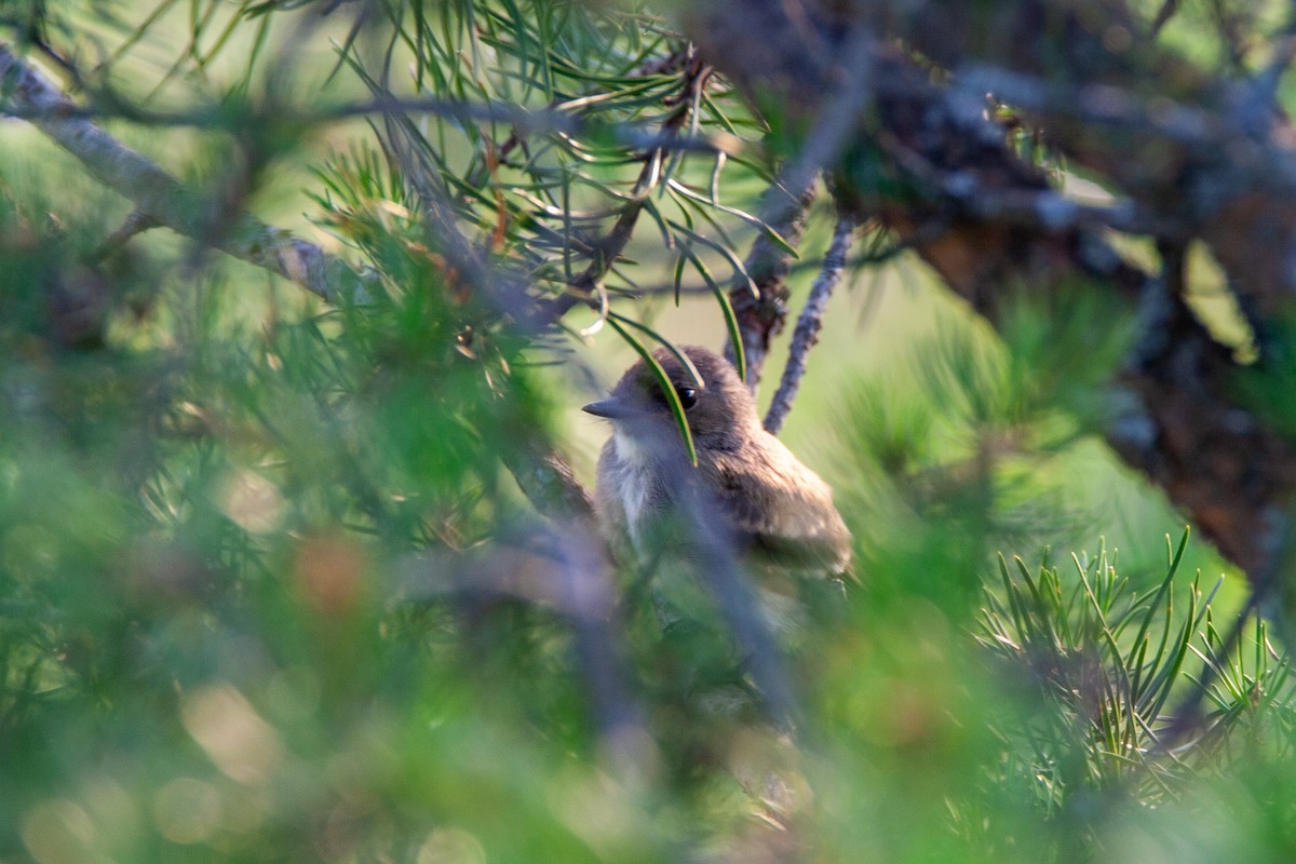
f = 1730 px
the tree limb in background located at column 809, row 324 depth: 33.1 cm
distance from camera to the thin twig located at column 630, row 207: 28.0 cm
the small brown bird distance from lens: 36.4 cm
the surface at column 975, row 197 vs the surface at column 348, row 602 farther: the surface at column 975, row 197
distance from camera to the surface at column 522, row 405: 23.8 cm
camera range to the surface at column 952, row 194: 30.6 cm
